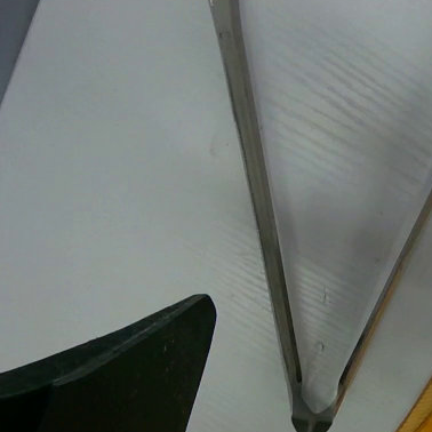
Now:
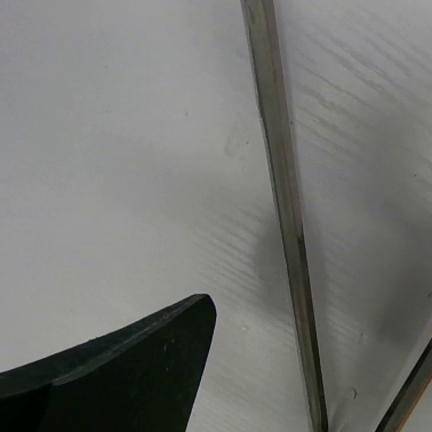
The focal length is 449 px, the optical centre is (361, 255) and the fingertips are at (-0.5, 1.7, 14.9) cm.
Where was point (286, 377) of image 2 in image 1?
[264, 335]
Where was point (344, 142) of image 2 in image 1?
[302, 141]
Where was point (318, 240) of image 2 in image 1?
[285, 220]
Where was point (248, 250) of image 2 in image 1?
[230, 231]
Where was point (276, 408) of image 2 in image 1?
[255, 360]
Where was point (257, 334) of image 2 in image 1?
[240, 300]
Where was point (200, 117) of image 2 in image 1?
[189, 125]
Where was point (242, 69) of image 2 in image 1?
[221, 87]
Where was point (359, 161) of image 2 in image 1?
[315, 156]
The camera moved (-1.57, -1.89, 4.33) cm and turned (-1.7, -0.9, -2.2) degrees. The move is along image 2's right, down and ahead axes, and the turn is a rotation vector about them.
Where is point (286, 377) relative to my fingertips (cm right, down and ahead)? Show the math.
Same point in image 1: (264, 335)
Lens distortion: small
Without the rotation = (264, 335) rotated by (1.7, 0.9, 2.2) degrees = (269, 317)
Disparity in y = 317 - 377 = -60 px
Pixels from centre = 317 - 255 = 62 px
Depth = (focal length * move down - pixels from centre * move ahead) / disparity = (449 * (-1.89) - 62 * 4.33) / (-60) = (-848.61 - 268.46) / (-60) = -1117.07 / (-60) = 18.6 cm
Right of the camera = (x - centre x) * depth / focal length = (286 - 361) * 18.6 / 449 = -3.1 cm
Down from the camera = (y - centre y) * depth / focal length = (377 - 255) * 18.6 / 449 = 5.1 cm
From the fingertips = (right, down, depth) - fingertips = (-3.1, 5.1, 18.6) - (-0.5, 1.7, 14.9) = (-2.6, 3.4, 3.7) cm
If I closed now, would that point be between the fingertips? no
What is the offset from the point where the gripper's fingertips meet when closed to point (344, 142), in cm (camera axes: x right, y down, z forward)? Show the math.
Same point in image 1: (302, 141)
Lens distortion: small
Without the rotation = (302, 141) rotated by (1.7, 0.9, 2.2) degrees = (313, 125)
Disparity in x = 313 - 344 = -31 px
Pixels from centre = 313 - 361 = -48 px
Depth = (focal length * move right - pixels from centre * move ahead) / disparity = (449 * (-1.57) - (-48) * 4.33) / (-31) = (-704.93 - (-207.84)) / (-31) = -497.09 / (-31) = 16.0 cm
Right of the camera = (x - centre x) * depth / focal length = (344 - 361) * 16.0 / 449 = -0.6 cm
Down from the camera = (y - centre y) * depth / focal length = (142 - 255) * 16.0 / 449 = -4.0 cm
From the fingertips = (right, down, depth) - fingertips = (-0.6, -4.0, 16.0) - (-0.5, 1.7, 14.9) = (-0.1, -5.7, 1.1) cm
If I closed now, would that point be between the fingertips? no
